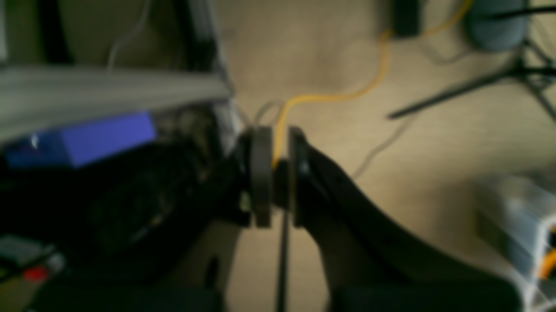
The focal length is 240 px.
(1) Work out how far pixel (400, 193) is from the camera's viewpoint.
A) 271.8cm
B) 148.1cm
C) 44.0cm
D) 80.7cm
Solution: D
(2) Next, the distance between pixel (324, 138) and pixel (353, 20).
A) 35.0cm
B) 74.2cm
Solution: A
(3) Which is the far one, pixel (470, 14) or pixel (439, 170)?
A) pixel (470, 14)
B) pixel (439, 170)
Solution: B
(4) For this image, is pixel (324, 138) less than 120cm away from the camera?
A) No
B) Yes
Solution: B
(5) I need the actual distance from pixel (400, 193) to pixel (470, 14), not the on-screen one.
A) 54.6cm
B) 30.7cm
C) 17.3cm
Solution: A
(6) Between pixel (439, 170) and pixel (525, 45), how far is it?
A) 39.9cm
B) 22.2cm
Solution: A
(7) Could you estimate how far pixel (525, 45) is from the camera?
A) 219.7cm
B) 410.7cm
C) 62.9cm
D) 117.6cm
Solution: C
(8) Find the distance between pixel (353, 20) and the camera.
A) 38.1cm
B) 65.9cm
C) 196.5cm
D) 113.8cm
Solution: B
